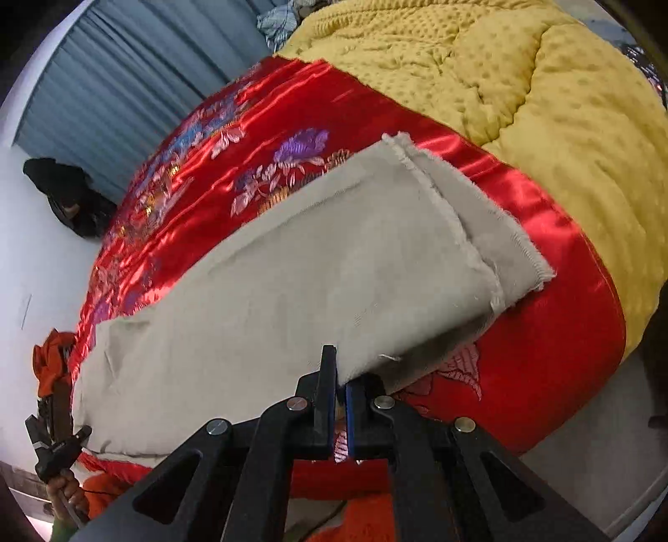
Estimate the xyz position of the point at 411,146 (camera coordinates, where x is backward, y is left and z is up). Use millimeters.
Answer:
(-159, -55, 98)

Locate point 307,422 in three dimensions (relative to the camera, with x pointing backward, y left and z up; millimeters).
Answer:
(-72, 9, -44)

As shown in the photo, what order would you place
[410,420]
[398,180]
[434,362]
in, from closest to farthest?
[410,420] < [434,362] < [398,180]

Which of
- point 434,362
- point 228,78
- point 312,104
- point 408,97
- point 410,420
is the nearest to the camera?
point 410,420

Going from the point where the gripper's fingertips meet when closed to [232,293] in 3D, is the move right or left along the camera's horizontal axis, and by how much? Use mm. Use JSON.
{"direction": "left", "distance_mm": 77}

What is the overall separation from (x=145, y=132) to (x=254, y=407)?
9.372ft

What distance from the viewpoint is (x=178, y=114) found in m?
1.687

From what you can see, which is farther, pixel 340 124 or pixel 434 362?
pixel 340 124

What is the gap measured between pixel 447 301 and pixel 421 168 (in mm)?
94

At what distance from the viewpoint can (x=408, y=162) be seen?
15.1 centimetres

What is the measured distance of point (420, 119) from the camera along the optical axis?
0.579 ft

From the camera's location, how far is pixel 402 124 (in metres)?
0.183

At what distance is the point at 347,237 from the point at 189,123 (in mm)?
1268

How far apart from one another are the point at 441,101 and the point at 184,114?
8.498ft

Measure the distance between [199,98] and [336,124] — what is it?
8.025 feet

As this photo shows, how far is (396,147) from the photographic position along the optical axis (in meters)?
0.162

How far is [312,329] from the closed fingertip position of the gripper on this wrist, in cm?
1.8

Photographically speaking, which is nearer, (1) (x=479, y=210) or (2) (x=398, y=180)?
(1) (x=479, y=210)

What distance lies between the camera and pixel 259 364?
143 mm

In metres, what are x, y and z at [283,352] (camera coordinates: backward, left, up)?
(-0.138, 0.029, -0.039)

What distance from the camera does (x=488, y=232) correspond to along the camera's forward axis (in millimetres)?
106

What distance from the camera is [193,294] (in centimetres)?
20.7

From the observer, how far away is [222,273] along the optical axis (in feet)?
0.645

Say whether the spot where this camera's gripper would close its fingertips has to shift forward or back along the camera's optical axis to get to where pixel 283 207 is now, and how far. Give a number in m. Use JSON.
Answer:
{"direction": "forward", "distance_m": 0.062}

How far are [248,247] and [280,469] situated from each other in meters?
0.170

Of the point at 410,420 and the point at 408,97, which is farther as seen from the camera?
the point at 408,97

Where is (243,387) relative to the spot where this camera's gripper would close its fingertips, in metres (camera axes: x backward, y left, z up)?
(-0.013, 0.058, -0.028)
